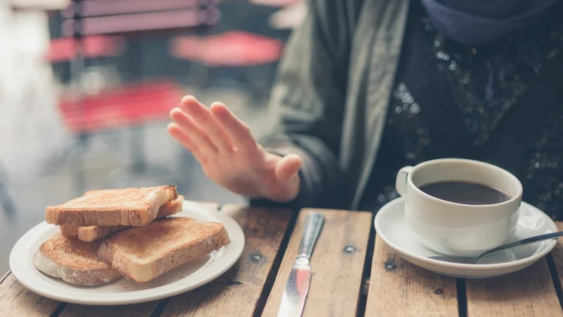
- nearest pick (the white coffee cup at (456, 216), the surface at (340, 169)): white coffee cup at (456, 216)
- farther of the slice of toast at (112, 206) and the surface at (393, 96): surface at (393, 96)
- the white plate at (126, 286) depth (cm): 77.8
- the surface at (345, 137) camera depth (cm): 111.3
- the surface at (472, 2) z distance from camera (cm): 103.5
